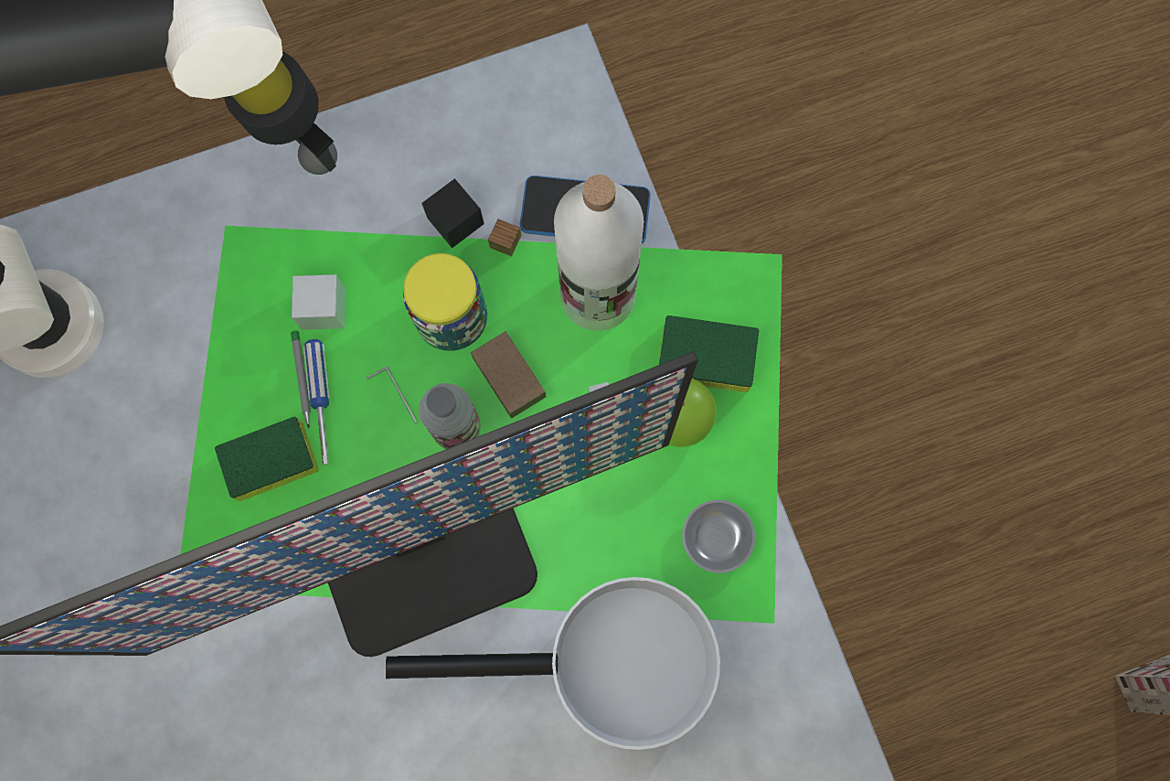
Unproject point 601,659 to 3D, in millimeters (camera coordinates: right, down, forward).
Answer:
(18, 293, 1254)

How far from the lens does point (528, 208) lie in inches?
53.94

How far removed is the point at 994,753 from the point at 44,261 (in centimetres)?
170.9

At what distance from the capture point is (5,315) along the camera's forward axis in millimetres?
1170

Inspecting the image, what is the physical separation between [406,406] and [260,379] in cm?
17.5

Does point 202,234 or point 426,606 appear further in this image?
point 202,234

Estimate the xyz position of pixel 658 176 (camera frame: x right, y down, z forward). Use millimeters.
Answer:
(146, -424, 2279)

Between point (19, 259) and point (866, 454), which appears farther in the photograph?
point (866, 454)

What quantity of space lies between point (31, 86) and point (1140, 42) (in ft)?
7.13

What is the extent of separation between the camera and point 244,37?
0.93 m

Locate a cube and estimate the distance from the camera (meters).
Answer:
(505, 237), 1.340 meters

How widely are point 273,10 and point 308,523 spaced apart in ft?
5.89

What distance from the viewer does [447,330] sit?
1253 mm

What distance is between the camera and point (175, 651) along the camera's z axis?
1264 millimetres

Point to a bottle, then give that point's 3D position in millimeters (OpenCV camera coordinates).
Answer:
(598,251), at (13, -133, 1105)

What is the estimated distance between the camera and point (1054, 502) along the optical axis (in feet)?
6.97

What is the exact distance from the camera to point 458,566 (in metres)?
1.27

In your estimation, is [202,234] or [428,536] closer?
[428,536]

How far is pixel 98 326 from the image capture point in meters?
1.33
